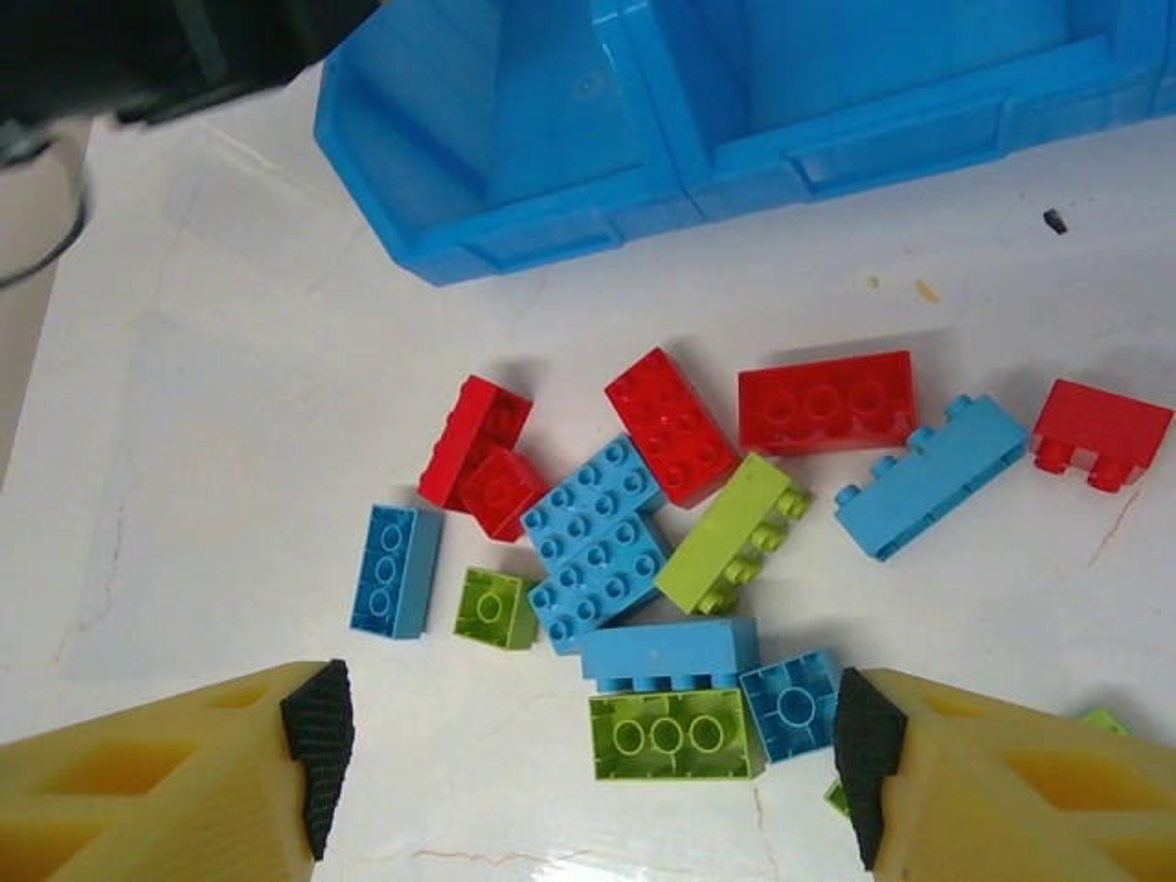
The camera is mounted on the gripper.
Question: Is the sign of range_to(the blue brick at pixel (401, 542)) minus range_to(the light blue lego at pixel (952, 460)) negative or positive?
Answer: positive

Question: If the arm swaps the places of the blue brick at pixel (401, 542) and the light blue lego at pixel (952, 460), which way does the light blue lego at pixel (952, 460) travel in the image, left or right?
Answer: left

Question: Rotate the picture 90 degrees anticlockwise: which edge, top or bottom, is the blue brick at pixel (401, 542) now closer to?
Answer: bottom

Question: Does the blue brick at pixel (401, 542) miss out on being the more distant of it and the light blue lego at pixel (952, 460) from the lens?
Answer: no

